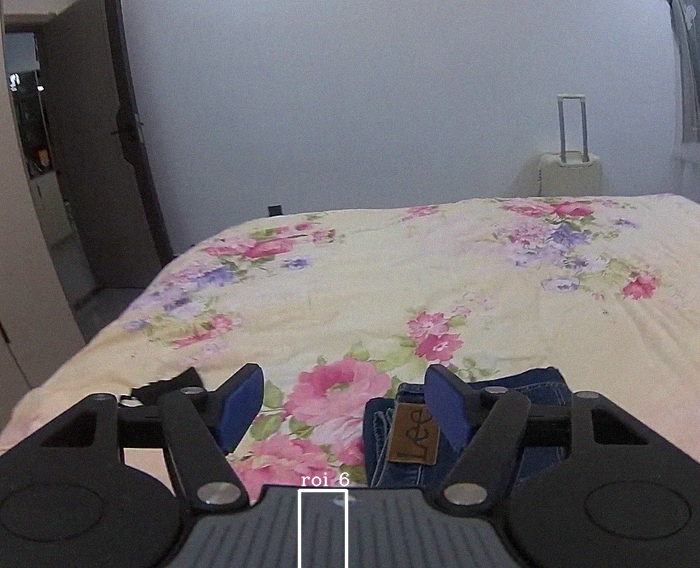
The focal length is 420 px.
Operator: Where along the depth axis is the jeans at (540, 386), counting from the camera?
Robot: 45 centimetres.
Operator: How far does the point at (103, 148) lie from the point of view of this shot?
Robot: 210 centimetres.
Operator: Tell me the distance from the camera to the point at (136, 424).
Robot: 8 centimetres.
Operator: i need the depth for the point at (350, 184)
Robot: 224 centimetres.
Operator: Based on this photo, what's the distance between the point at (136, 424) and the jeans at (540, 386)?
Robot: 47 centimetres.
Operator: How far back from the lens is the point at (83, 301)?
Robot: 254 centimetres.
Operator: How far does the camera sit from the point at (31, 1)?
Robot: 163 centimetres.
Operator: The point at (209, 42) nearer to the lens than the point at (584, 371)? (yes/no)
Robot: No.
